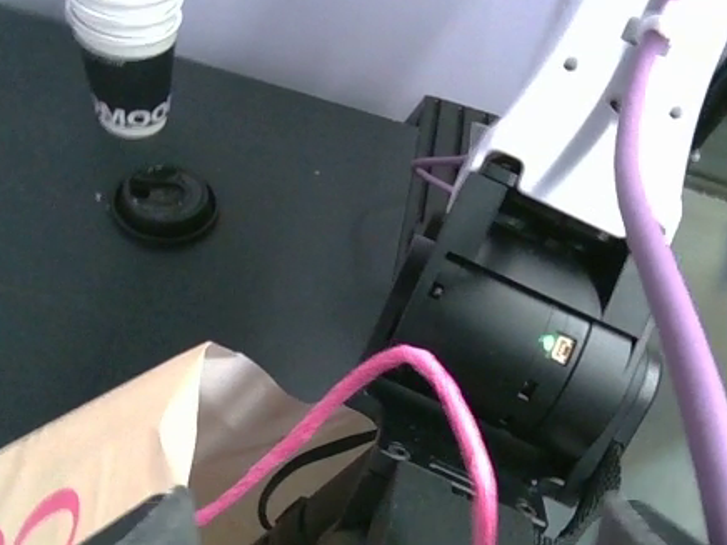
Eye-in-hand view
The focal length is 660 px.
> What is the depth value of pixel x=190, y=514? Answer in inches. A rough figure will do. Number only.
4
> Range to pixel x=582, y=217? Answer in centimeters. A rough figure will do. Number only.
19
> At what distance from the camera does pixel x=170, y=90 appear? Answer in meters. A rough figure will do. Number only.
0.68
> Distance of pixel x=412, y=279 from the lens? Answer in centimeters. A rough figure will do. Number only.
19
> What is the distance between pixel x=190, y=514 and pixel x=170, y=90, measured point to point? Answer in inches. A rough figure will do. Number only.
26
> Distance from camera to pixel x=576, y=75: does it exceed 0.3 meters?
No
